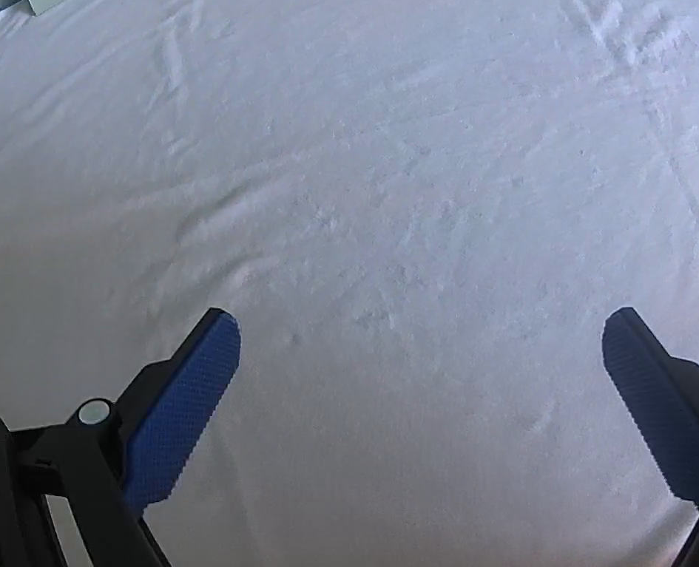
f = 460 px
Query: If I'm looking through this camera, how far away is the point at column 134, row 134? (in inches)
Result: about 11.3in
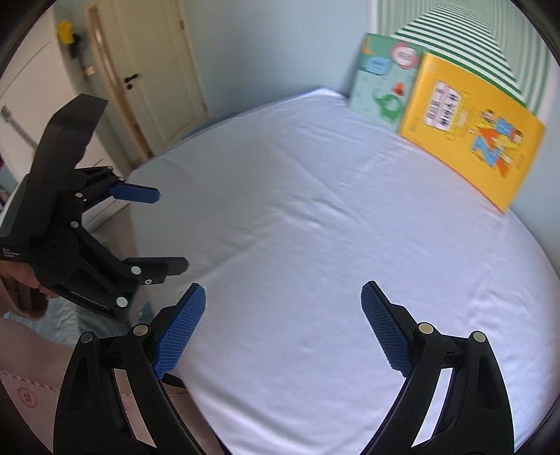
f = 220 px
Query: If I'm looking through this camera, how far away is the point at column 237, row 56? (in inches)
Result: about 35.0in
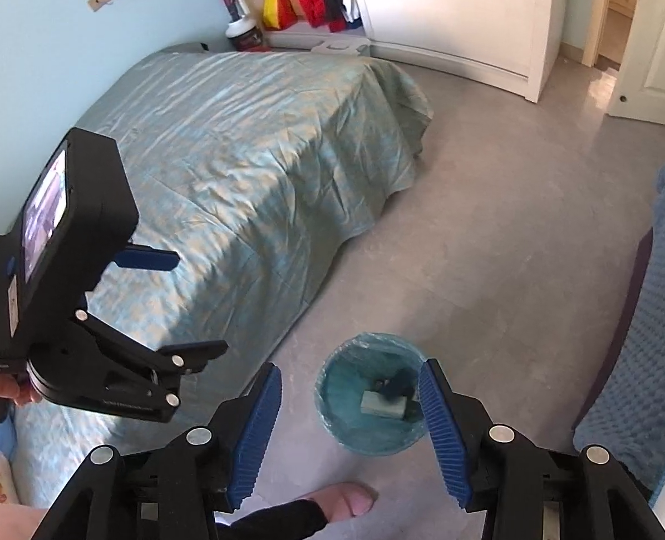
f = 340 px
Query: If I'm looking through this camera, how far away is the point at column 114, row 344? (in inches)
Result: about 6.1in
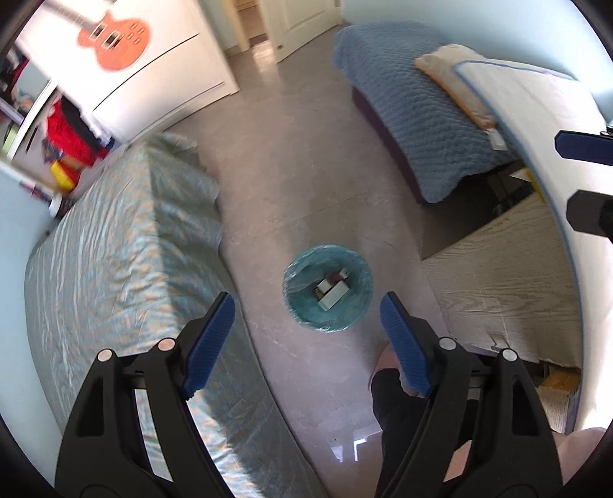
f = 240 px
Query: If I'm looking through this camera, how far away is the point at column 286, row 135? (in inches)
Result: about 41.7in
